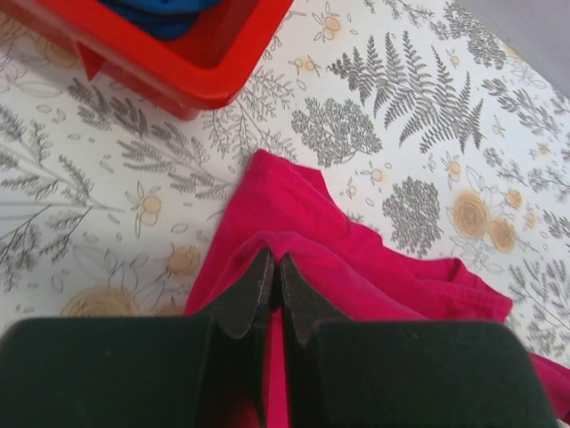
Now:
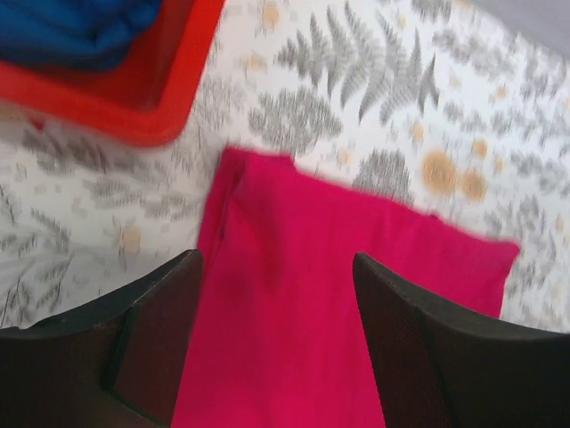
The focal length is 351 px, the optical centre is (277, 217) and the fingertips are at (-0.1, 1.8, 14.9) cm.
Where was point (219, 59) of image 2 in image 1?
[276, 53]
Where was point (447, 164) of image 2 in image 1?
[479, 207]
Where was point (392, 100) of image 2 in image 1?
[434, 132]
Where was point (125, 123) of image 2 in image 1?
[181, 75]
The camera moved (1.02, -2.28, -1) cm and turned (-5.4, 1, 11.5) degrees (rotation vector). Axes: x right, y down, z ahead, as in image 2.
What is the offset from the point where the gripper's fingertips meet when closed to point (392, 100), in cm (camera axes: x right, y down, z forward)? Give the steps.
In image 1: (434, 132)
Lens distortion: small
Corrected for the turn = (434, 132) rotated by (5.4, -1, -11.5) degrees = (408, 67)
Shift in y = 67 - 100 = -33 px
Pixels from centre = 67 - 217 = -150 px
Depth = (focal length · move down - pixels from centre · move ahead) / shift = (351 · (-2.28) - (-150) · (-1)) / (-33) = (-800.28 - 150) / (-33) = -950.28 / (-33) = 28.8 cm
Right of the camera = (x - centre x) · depth / focal length = (392 - 277) · 28.8 / 351 = 9.4 cm
Down from the camera = (y - centre y) · depth / focal length = (100 - 217) · 28.8 / 351 = -9.6 cm
From the fingertips = (right, down, depth) - fingertips = (9.4, -9.6, 28.8) - (-0.1, 1.8, 14.9) = (9.5, -11.4, 13.9) cm
Is that point where the fingertips would close? no
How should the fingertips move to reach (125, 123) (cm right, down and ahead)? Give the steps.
In image 1: (181, 75)
Lens distortion: small
Corrected for the turn = (181, 75) rotated by (5.4, -1, -11.5) degrees = (139, 58)
Shift in y = 58 - 123 = -65 px
Pixels from centre = 58 - 217 = -159 px
Depth = (focal length · move down - pixels from centre · move ahead) / shift = (351 · (-2.28) - (-159) · (-1)) / (-65) = (-800.28 - 159) / (-65) = -959.28 / (-65) = 14.8 cm
Right of the camera = (x - centre x) · depth / focal length = (125 - 277) · 14.8 / 351 = -6.4 cm
Down from the camera = (y - centre y) · depth / focal length = (123 - 217) · 14.8 / 351 = -4.0 cm
From the fingertips = (right, down, depth) - fingertips = (-6.4, -4.0, 14.8) - (-0.1, 1.8, 14.9) = (-6.3, -5.8, -0.1) cm
Is that point where the fingertips would close? no
